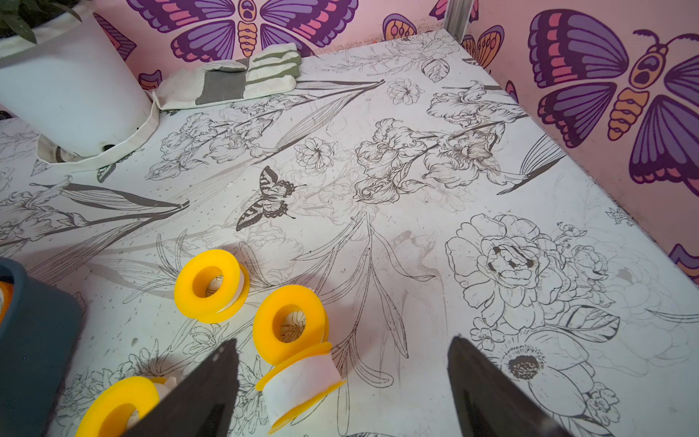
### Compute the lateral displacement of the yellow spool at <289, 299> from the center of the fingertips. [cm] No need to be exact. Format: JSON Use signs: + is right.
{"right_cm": -5}

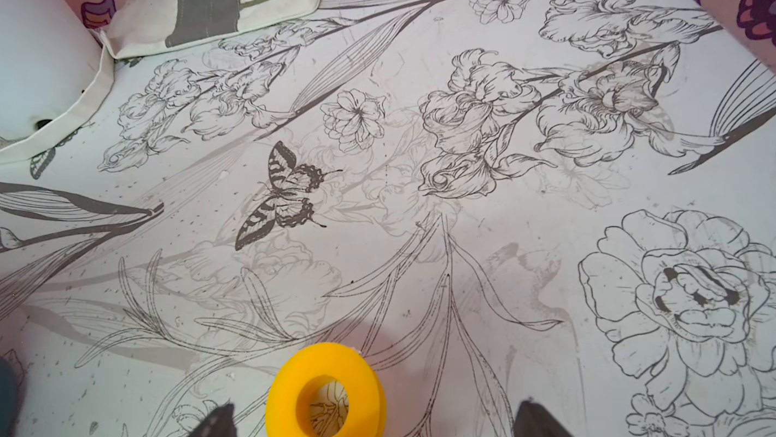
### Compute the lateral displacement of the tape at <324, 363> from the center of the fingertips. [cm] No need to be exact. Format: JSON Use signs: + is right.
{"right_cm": -3}

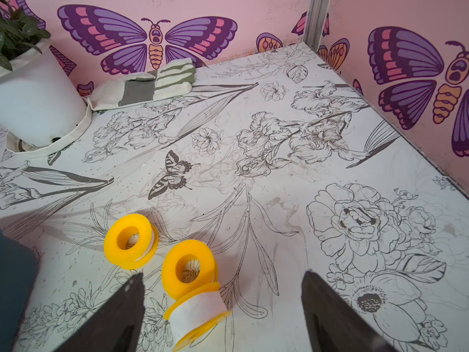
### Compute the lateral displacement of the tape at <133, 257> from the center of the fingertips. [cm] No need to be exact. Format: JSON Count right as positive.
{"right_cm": -10}

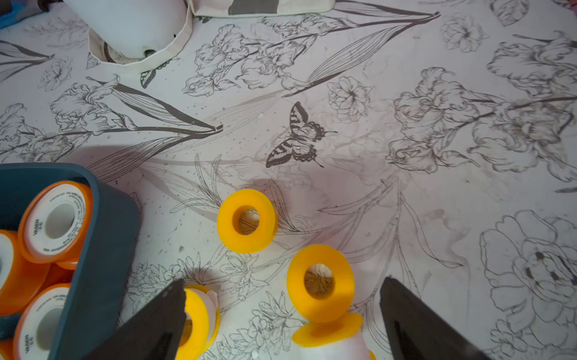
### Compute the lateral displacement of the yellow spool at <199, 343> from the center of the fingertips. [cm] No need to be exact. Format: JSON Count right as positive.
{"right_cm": -7}

